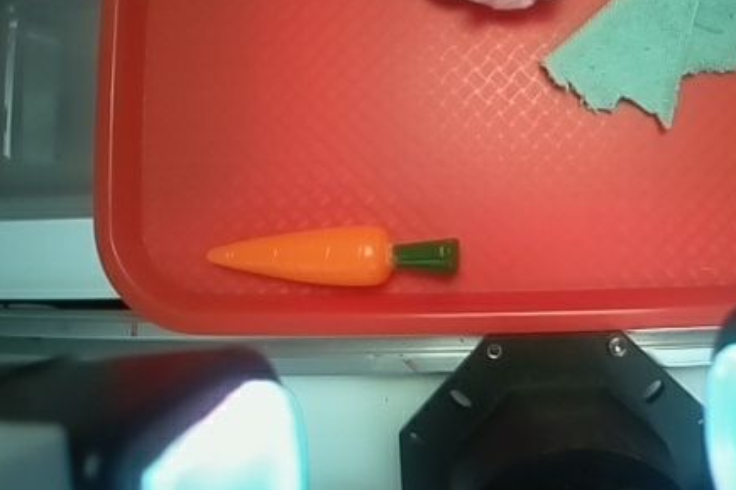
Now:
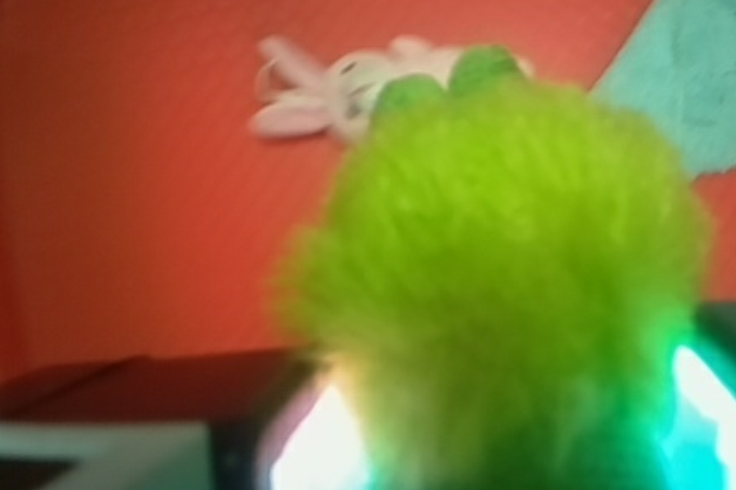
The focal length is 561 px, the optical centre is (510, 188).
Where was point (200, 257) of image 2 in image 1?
[299, 58]
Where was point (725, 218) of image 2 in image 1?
[715, 110]
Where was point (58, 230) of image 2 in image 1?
[192, 18]
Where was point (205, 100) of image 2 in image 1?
out of view
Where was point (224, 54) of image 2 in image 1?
out of view
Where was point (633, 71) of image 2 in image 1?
out of view
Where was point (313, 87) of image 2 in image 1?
out of view
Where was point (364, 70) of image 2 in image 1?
out of view
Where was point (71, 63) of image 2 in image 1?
out of view
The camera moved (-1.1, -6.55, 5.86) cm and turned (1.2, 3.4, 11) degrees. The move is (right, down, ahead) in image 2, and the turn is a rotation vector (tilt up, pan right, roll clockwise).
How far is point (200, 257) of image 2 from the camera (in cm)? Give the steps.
Match in image 1: (299, 58)
Lens distortion: too large to triangulate
Depth by eye ≈ 22.0 cm
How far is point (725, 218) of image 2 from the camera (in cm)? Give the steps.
Match in image 1: (715, 110)
Lens distortion: small
With the camera's turn undone = (715, 110) rotated by (-1.2, -3.4, -11) degrees = (661, 90)
Parallax in y = 90 - 218 = -128 px
Pixels from centre = 90 - 188 = -98 px
Depth = (focal length × move down - pixels from centre × move ahead) / parallax = (561 × (-6.55) - (-98) × 5.86) / (-128) = (-3674.55 - (-574.28)) / (-128) = -3100.27 / (-128) = 24.2 cm
